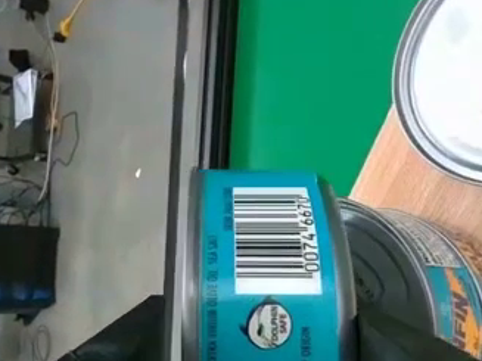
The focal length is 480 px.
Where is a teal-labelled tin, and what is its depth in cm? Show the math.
Location: (264, 345)
Endpoints: (184, 330), (353, 330)
Size in pixels = 353 - 184 = 169 px
Real size: about 3.2 cm
Distance from the camera = focal length * real size / size in pixels = 480 * 3.2 / 169 = 9.1 cm
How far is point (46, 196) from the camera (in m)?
2.932
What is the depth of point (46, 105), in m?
2.981
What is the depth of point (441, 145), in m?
0.161
